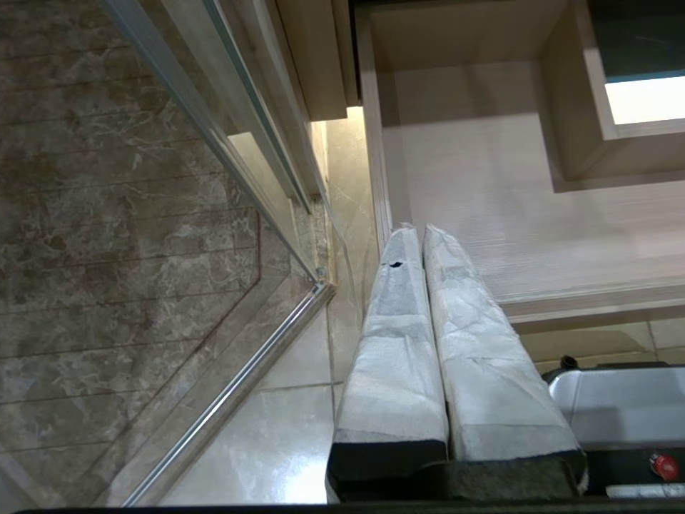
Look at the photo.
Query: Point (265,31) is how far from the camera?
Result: About 45.6 cm.
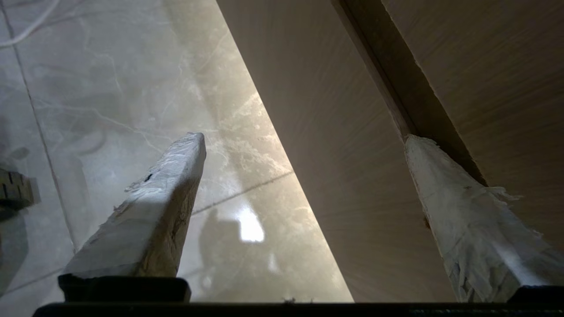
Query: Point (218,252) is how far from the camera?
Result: About 52.5 cm.
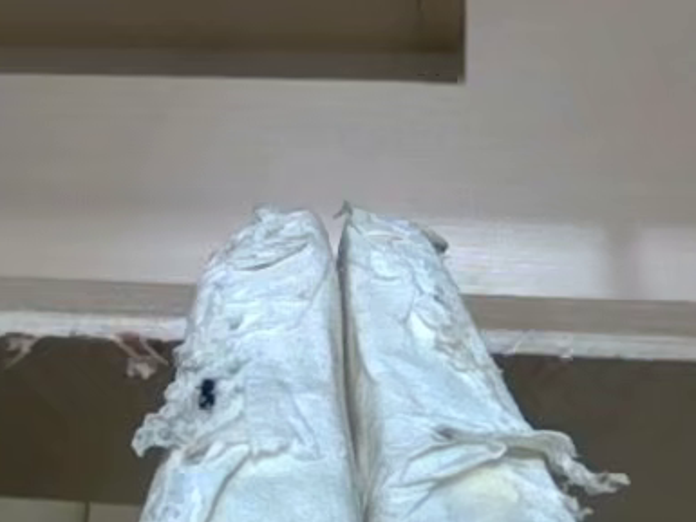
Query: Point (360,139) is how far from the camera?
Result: About 49.8 cm.
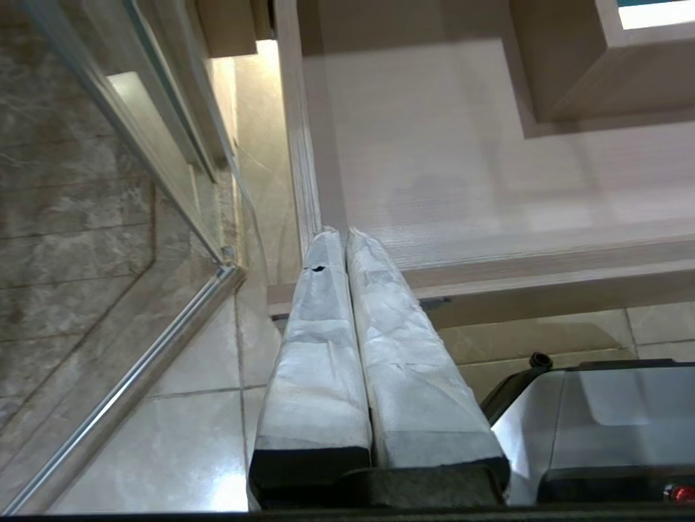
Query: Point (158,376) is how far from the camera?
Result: About 62.9 cm.
